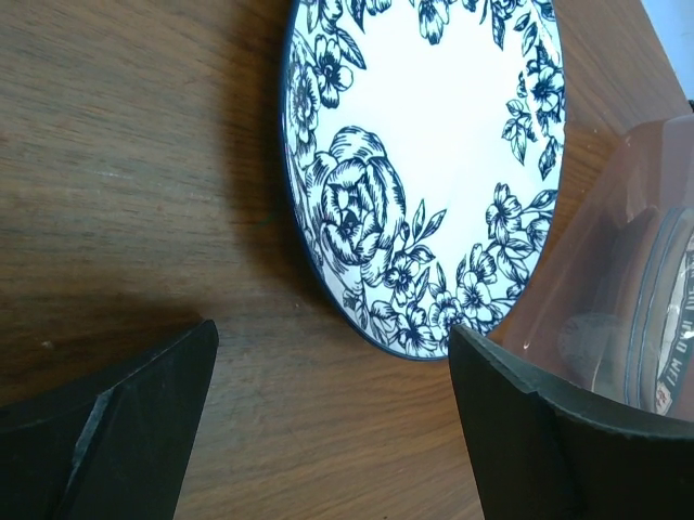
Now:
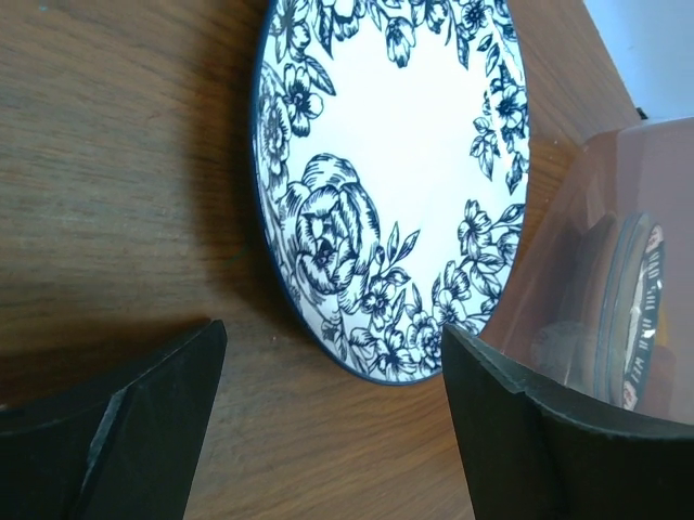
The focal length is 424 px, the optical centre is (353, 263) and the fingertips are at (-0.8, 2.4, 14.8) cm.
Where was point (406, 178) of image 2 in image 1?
[434, 156]
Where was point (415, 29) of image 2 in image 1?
[449, 6]
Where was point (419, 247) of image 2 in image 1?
[444, 227]
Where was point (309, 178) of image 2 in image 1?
[337, 149]
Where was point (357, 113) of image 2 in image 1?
[387, 88]
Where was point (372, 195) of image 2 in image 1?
[399, 171]
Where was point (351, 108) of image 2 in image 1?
[382, 83]
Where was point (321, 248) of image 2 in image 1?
[346, 219]
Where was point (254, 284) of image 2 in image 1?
[279, 250]
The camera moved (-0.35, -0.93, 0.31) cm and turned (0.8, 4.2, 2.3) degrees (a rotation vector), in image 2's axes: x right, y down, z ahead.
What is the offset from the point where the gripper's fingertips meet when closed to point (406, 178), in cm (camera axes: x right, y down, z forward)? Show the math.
Same point in image 1: (434, 156)
Lens distortion: small
Corrected for the turn = (434, 156) rotated by (-0.8, -4.2, -2.3) degrees = (398, 161)
Parallax in y = 161 - 178 = -17 px
Pixels from centre = 161 - 263 = -102 px
Depth = (focal length * move down - pixels from centre * move ahead) / parallax = (424 * (-0.93) - (-102) * 0.31) / (-17) = (-394.32 - (-31.62)) / (-17) = -362.7 / (-17) = 21.3 cm
Right of the camera = (x - centre x) * depth / focal length = (406 - 353) * 21.3 / 424 = 2.7 cm
Down from the camera = (y - centre y) * depth / focal length = (178 - 263) * 21.3 / 424 = -4.3 cm
Offset = (right, down, depth) - fingertips = (2.7, -4.3, 21.3) - (-0.8, 2.4, 14.8) = (3.5, -6.7, 6.5) cm
Between the fingers? no
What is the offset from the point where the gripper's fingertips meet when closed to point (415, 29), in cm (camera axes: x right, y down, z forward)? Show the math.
Same point in image 1: (449, 6)
Lens distortion: small
Corrected for the turn = (449, 6) rotated by (-0.8, -4.2, -2.3) degrees = (406, 14)
Parallax in y = 14 - 29 = -15 px
Pixels from centre = 14 - 263 = -249 px
Depth = (focal length * move down - pixels from centre * move ahead) / parallax = (424 * (-0.93) - (-249) * 0.31) / (-15) = (-394.32 - (-77.19)) / (-15) = -317.13 / (-15) = 21.1 cm
Right of the camera ≈ 3.1 cm
Down from the camera ≈ -11.8 cm
Offset = (right, down, depth) - fingertips = (3.1, -11.8, 21.1) - (-0.8, 2.4, 14.8) = (3.9, -14.2, 6.3) cm
Between the fingers? no
